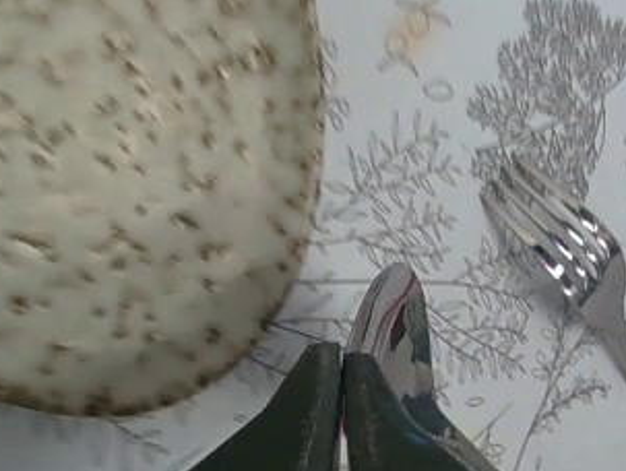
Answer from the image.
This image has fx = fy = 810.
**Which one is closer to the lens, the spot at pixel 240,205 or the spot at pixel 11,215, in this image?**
The spot at pixel 11,215

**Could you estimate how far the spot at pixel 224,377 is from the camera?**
16.8 cm

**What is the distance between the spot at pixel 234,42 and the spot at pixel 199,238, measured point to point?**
4.1 cm

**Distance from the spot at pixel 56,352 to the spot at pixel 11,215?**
2.6 cm

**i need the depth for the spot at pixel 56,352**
15.2 cm

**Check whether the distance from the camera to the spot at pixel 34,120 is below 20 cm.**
Yes

